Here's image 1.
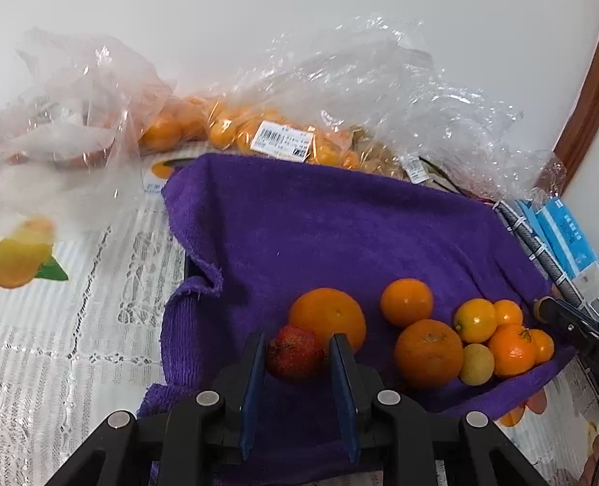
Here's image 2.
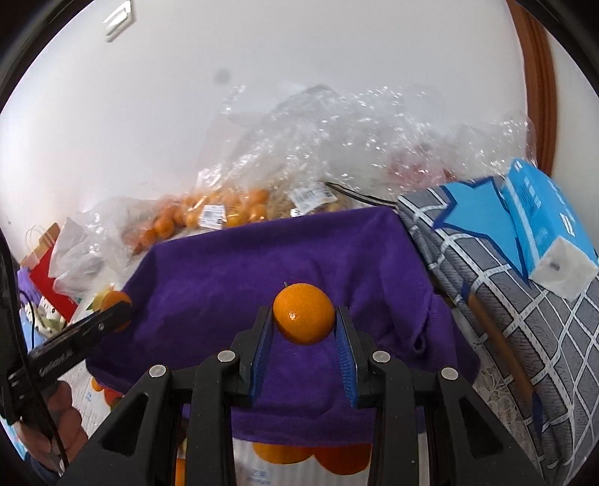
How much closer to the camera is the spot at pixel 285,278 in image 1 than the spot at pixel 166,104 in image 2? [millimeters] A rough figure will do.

124

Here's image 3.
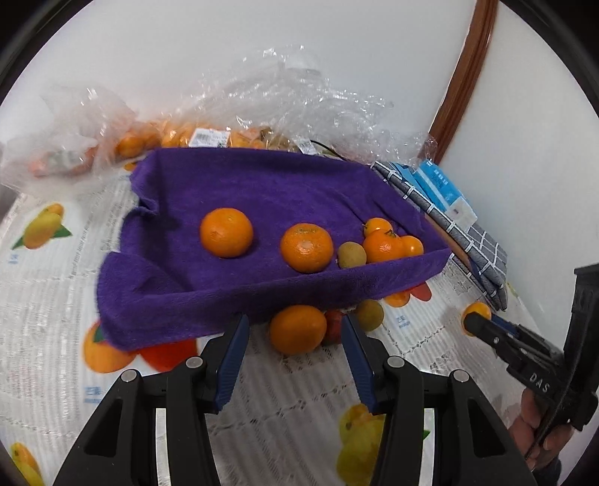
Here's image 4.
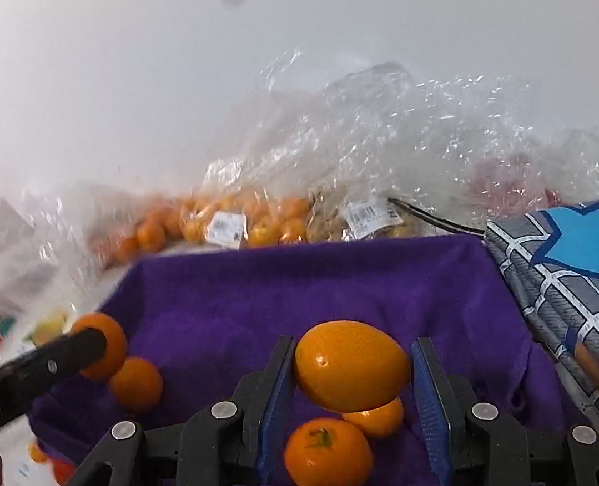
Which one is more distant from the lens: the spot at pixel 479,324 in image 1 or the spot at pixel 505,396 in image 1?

spot at pixel 479,324 in image 1

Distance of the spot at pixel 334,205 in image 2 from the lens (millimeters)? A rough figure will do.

281

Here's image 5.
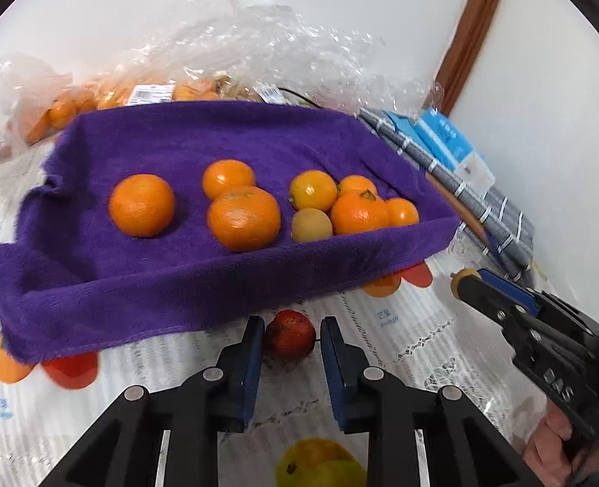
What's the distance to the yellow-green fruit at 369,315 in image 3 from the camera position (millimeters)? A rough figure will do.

161

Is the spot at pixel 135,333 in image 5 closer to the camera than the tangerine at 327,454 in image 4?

Yes

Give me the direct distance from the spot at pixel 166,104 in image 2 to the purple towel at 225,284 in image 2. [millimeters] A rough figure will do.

371

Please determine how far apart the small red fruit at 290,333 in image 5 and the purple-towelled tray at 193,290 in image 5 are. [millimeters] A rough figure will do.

46

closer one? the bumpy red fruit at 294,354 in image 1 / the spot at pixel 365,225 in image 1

bumpy red fruit at 294,354 in image 1

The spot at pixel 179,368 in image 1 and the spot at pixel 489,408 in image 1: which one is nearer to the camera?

spot at pixel 179,368 in image 1

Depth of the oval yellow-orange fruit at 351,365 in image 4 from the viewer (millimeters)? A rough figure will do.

100

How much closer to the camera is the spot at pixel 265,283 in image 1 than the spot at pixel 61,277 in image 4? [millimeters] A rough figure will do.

243

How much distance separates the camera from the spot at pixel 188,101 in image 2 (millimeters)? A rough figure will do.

312

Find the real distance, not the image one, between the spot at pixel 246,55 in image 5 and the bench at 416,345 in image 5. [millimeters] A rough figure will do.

408

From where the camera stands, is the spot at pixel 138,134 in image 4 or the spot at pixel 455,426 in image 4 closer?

spot at pixel 455,426 in image 4

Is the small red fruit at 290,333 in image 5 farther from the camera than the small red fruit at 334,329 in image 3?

No

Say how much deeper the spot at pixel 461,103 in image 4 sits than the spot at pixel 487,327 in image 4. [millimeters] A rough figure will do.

140

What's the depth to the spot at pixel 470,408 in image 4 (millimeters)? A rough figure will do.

70

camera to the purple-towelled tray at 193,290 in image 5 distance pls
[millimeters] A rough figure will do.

105

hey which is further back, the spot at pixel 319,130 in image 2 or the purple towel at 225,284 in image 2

spot at pixel 319,130 in image 2

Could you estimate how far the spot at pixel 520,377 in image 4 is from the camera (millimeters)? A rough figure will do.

143

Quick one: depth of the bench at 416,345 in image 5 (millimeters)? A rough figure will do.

154

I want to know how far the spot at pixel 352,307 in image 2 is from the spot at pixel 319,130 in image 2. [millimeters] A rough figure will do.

265

